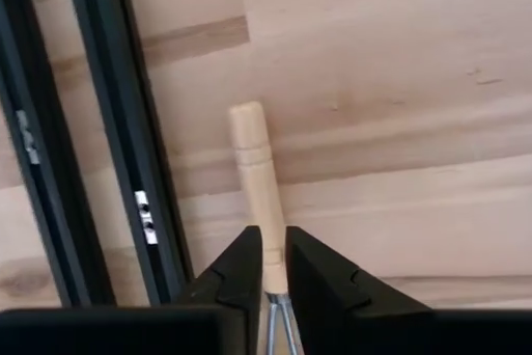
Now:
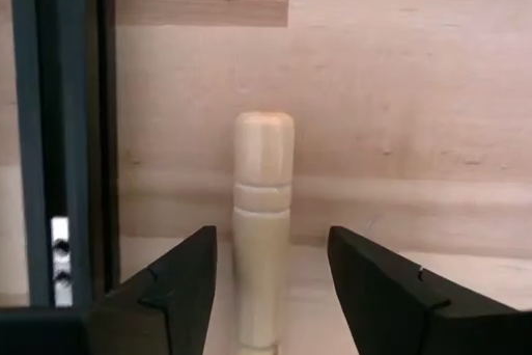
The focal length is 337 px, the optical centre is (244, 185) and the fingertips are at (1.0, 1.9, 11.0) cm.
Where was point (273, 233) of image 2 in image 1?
[263, 176]
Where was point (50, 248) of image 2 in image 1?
[138, 210]
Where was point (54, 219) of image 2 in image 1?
[136, 192]
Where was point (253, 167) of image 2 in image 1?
[241, 139]
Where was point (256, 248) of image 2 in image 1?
[254, 187]
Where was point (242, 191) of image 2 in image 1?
[239, 154]
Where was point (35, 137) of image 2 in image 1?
[118, 147]
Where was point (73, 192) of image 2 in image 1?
[144, 175]
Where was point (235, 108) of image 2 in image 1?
[229, 103]
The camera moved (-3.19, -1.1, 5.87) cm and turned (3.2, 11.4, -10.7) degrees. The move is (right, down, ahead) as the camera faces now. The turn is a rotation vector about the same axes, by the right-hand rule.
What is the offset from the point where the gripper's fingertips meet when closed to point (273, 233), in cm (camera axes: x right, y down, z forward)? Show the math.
Same point in image 1: (263, 176)
Lens distortion: small
Corrected for the turn = (263, 176) rotated by (-3.2, -11.4, 10.7) degrees = (196, 192)
Parallax in x = 196 - 273 = -77 px
Pixels from centre = 196 - 244 = -48 px
Depth = (focal length * move right - pixels from centre * move ahead) / parallax = (337 * (-3.19) - (-48) * 5.87) / (-77) = (-1075.03 - (-281.76)) / (-77) = -793.27 / (-77) = 10.3 cm
Right of the camera = (x - centre x) * depth / focal length = (273 - 244) * 10.3 / 337 = 0.9 cm
Down from the camera = (y - centre y) * depth / focal length = (233 - 185) * 10.3 / 337 = 1.5 cm
Offset = (right, down, depth) - fingertips = (0.9, 1.5, 10.3) - (1.0, 1.9, 11.0) = (-0.1, -0.4, -0.7) cm
Between the fingers? yes
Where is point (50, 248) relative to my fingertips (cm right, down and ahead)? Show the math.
Same point in image 1: (138, 210)
Lens distortion: small
Corrected for the turn = (138, 210) rotated by (-3.2, -11.4, 10.7) degrees = (53, 203)
Parallax in y = 203 - 248 = -45 px
Pixels from centre = 203 - 185 = 18 px
Depth = (focal length * move down - pixels from centre * move ahead) / parallax = (337 * (-1.1) - 18 * 5.87) / (-45) = (-370.7 - 105.66) / (-45) = -476.36 / (-45) = 10.6 cm
Right of the camera = (x - centre x) * depth / focal length = (50 - 244) * 10.6 / 337 = -6.1 cm
Down from the camera = (y - centre y) * depth / focal length = (248 - 185) * 10.6 / 337 = 2.0 cm
Offset = (right, down, depth) - fingertips = (-6.1, 2.0, 10.6) - (1.0, 1.9, 11.0) = (-7.1, 0.1, -0.4) cm
Between the fingers? no
